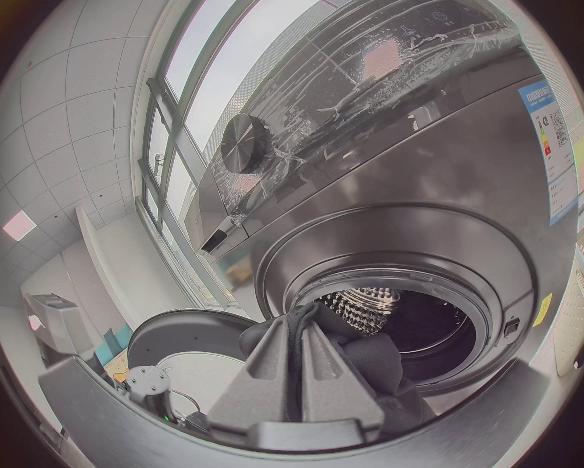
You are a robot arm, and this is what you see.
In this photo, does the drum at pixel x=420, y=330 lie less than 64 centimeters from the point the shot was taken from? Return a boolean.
True
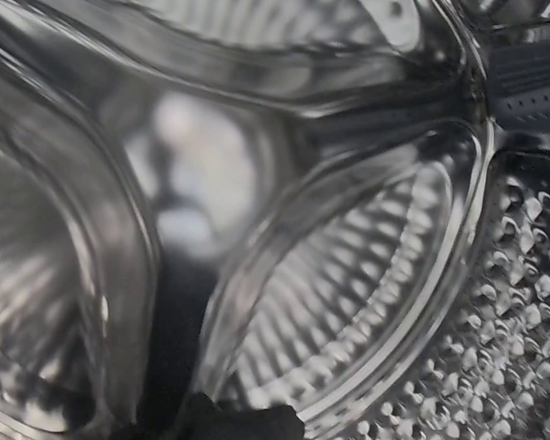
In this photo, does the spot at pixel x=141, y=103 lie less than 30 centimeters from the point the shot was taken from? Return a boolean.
True
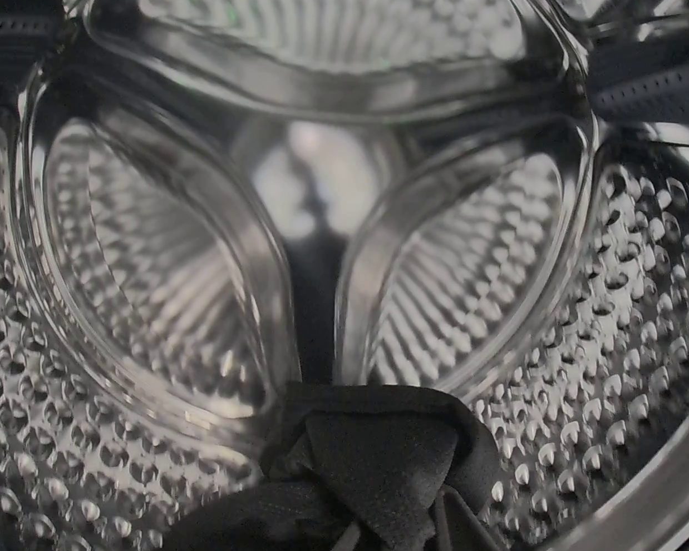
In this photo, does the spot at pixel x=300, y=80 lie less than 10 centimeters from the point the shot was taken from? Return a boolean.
False
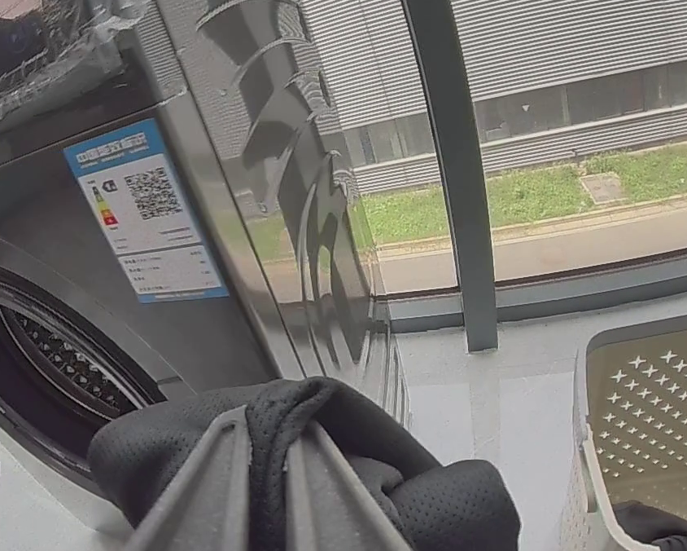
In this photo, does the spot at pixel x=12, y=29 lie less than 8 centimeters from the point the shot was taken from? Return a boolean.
False
